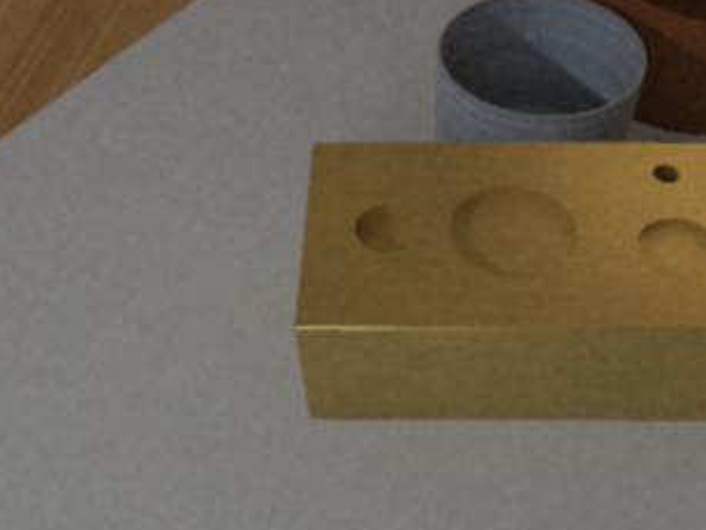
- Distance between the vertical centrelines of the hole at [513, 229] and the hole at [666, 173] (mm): 57 mm
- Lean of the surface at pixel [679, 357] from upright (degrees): 0 deg
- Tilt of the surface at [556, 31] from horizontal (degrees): 90 deg
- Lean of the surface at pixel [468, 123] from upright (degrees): 0 deg
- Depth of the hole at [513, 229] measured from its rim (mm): 4 mm
